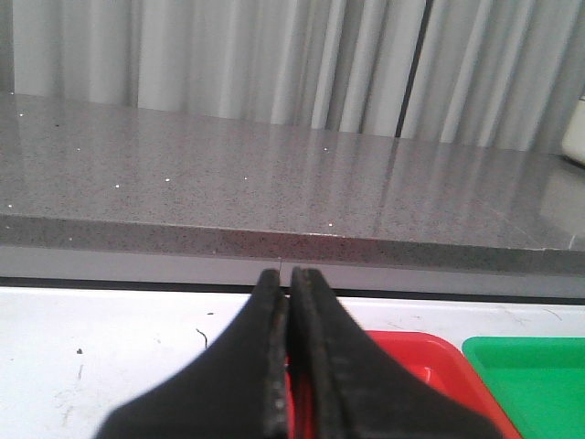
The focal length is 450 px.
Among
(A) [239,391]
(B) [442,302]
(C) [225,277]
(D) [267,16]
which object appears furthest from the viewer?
(D) [267,16]

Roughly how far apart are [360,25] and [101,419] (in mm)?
1039

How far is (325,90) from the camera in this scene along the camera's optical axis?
1178mm

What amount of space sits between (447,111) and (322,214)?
0.777m

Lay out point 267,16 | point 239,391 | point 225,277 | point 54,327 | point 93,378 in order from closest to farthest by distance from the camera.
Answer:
point 239,391, point 93,378, point 54,327, point 225,277, point 267,16

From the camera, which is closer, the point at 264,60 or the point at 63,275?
the point at 63,275

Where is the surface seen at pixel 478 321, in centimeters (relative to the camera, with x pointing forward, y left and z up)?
(61.7, -25.3, -16.7)

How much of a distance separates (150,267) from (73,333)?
4.58 inches

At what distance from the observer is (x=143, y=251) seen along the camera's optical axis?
0.559m

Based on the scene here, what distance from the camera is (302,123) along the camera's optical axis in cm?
122.7

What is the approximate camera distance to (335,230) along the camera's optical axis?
59.9 cm

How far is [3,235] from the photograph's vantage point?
525 millimetres

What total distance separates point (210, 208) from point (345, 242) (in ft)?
0.620

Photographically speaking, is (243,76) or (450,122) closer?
(243,76)

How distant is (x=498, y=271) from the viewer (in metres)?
0.638

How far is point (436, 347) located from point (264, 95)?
2.752 feet

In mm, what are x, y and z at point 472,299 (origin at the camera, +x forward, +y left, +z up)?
(666, -264, -148)

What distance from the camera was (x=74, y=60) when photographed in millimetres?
1078

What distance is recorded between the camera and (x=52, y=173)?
0.647m

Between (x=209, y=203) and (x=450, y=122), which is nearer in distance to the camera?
(x=209, y=203)

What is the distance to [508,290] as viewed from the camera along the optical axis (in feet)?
2.189

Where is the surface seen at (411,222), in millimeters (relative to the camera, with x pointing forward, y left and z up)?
(667, -176, -35)

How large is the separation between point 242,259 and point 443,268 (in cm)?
27.9
